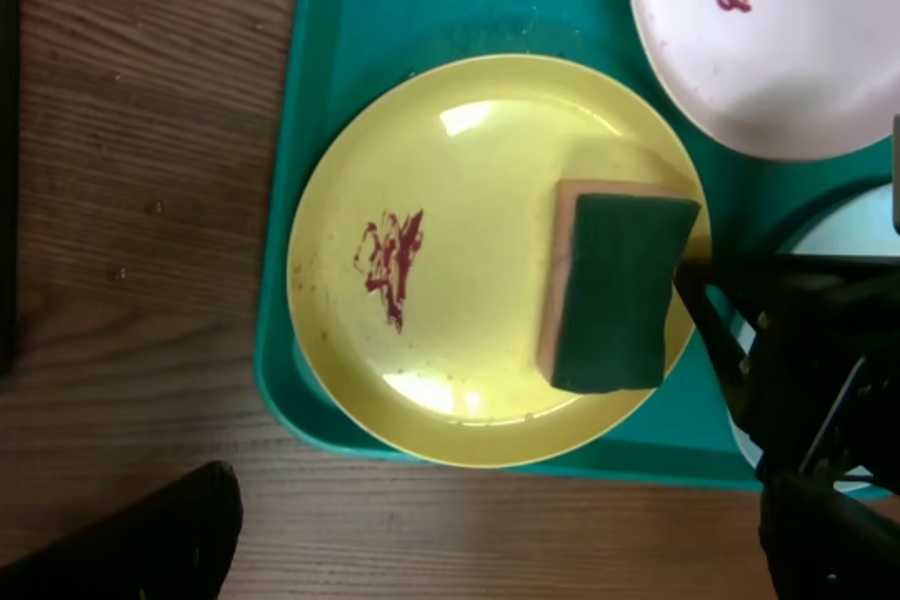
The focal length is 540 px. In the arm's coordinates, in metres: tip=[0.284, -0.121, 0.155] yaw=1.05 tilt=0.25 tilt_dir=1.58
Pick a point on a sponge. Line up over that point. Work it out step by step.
Sponge: at (624, 222)
Going straight down, the gripper lands at: (422, 262)
Offset right in the picture ~ 0.081 m
Offset up in the picture ~ 0.022 m
Picture right, in the arm's axes = (cos(yaw), sin(yaw)) = (cos(1.05), sin(1.05)) = (0.498, 0.867)
Picture up, in the arm's axes = (-sin(yaw), cos(yaw)) = (-0.867, 0.498)
Move = offset right * picture right + offset up * picture up = 0.081 * (0.498, 0.867) + 0.022 * (-0.867, 0.498) = (0.021, 0.081) m
New position = tip + move = (0.284, -0.121) + (0.021, 0.081) = (0.305, -0.040) m
Length of the move = sqrt(0.021**2 + 0.081**2) = 0.084 m
Already lined up (within 0.02 m)? 0.084 >= 0.02, so no
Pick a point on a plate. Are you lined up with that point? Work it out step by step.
Plate: at (420, 244)
Going straight down, the gripper lands at: (422, 262)
Offset right in the picture ~ -0.001 m
Offset up in the picture ~ 0.009 m
Picture right, in the arm's axes = (cos(yaw), sin(yaw)) = (cos(1.05), sin(1.05)) = (0.498, 0.867)
Picture up, in the arm's axes = (-sin(yaw), cos(yaw)) = (-0.867, 0.498)
Move = offset right * picture right + offset up * picture up = -0.001 * (0.498, 0.867) + 0.009 * (-0.867, 0.498) = (-0.008, 0.004) m
New position = tip + move = (0.284, -0.121) + (-0.008, 0.004) = (0.276, -0.117) m
Length of the move = sqrt((-0.008)**2 + 0.004**2) = 0.009 m
Lined up (within 0.02 m)? 0.009 < 0.02, so yes
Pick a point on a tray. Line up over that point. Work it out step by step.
Tray: at (369, 42)
Going straight down, the gripper lands at: (422, 262)
Offset right in the picture ~ -0.017 m
Offset up in the picture ~ 0.090 m
Picture right, in the arm's axes = (cos(yaw), sin(yaw)) = (cos(1.05), sin(1.05)) = (0.498, 0.867)
Picture up, in the arm's axes = (-sin(yaw), cos(yaw)) = (-0.867, 0.498)
Move = offset right * picture right + offset up * picture up = -0.017 * (0.498, 0.867) + 0.090 * (-0.867, 0.498) = (-0.086, 0.030) m
New position = tip + move = (0.284, -0.121) + (-0.086, 0.030) = (0.198, -0.091) m
Length of the move = sqrt((-0.086)**2 + 0.030**2) = 0.091 m
Already lined up (within 0.02 m)? 0.091 >= 0.02, so no
